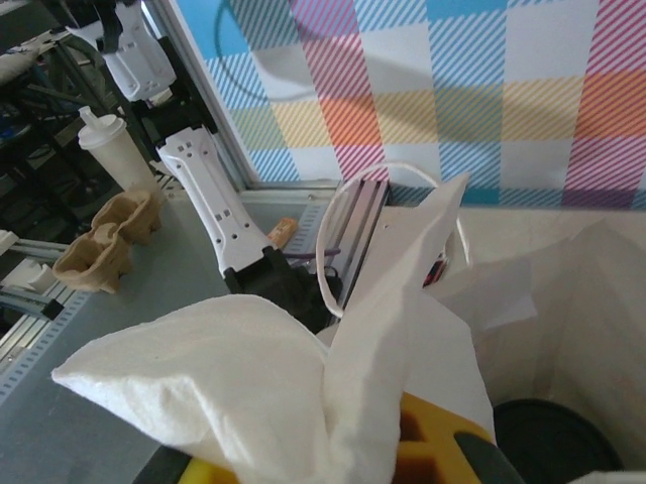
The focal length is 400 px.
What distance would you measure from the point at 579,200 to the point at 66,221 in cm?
271.5

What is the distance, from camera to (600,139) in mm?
511

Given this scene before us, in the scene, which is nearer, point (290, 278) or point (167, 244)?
point (290, 278)

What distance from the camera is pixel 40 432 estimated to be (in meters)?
0.53

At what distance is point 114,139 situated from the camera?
2.327 ft

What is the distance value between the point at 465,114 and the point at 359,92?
0.15m

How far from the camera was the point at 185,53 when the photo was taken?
627 mm

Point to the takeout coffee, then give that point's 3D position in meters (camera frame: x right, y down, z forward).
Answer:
[118,153], at (-0.367, -0.165, 0.725)

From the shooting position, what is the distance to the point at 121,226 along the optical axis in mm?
686

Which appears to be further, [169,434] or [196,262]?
[196,262]

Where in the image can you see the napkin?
(252, 383)

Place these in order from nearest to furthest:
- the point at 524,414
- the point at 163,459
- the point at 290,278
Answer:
the point at 163,459, the point at 524,414, the point at 290,278

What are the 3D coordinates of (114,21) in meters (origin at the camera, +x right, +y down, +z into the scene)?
(-0.167, -0.182, 0.323)

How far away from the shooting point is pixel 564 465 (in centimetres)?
23.4

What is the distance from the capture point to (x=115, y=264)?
26.10 inches

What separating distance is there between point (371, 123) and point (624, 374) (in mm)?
470

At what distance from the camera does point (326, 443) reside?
0.06 metres

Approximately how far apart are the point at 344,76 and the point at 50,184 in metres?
2.90

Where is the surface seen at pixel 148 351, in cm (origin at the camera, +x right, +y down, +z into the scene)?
(-3.3, 2.1, 7.8)
